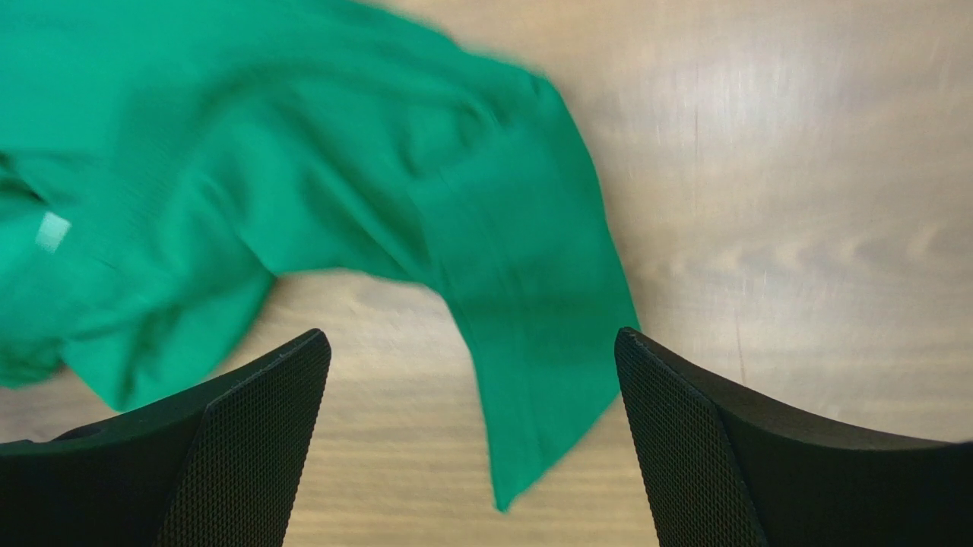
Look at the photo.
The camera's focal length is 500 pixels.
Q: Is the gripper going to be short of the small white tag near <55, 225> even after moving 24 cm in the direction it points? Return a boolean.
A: false
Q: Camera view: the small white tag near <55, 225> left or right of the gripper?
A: left
